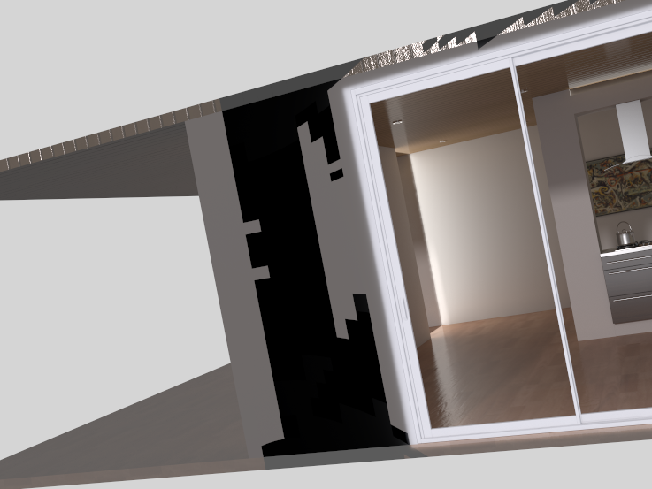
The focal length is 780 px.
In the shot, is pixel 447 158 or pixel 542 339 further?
pixel 447 158

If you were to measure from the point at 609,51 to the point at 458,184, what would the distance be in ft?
17.5

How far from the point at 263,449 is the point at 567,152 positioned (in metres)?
4.63

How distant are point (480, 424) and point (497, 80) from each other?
3127 millimetres

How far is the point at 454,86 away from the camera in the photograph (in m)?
6.86

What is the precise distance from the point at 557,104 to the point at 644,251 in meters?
1.81

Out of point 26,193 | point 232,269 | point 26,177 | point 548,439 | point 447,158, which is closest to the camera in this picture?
point 548,439

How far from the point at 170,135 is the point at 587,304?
4767 mm

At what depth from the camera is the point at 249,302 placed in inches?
240

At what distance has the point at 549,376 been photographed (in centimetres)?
702

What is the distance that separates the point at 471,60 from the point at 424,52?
1.10 ft

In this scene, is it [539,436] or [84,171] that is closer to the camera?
[539,436]

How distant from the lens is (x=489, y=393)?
22.3 ft

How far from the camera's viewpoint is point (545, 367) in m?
7.44

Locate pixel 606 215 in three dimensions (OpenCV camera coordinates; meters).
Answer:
(3.99, -0.42, 11.05)

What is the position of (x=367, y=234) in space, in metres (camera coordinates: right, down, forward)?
(0.30, -0.07, 5.68)

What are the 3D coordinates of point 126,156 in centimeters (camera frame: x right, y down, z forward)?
(-185, -82, 736)

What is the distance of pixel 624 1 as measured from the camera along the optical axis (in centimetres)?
491

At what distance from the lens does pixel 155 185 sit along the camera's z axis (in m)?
10.0

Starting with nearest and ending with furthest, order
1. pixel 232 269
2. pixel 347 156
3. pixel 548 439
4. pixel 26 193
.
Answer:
pixel 548 439 < pixel 347 156 < pixel 232 269 < pixel 26 193

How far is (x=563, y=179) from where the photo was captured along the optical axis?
332 inches

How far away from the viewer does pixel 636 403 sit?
5571mm

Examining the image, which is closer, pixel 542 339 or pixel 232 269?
pixel 232 269
